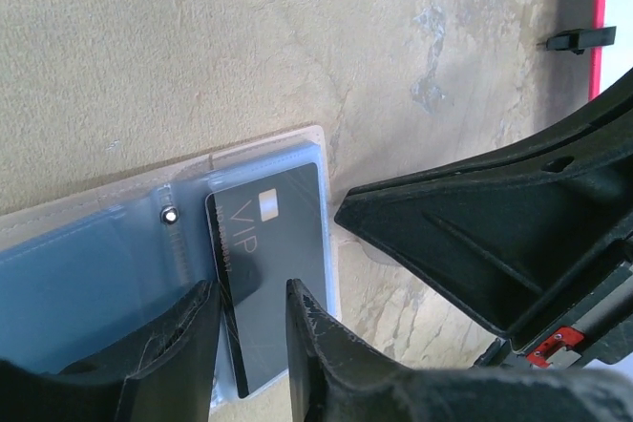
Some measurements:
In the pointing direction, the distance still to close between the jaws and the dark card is 2.6 cm.
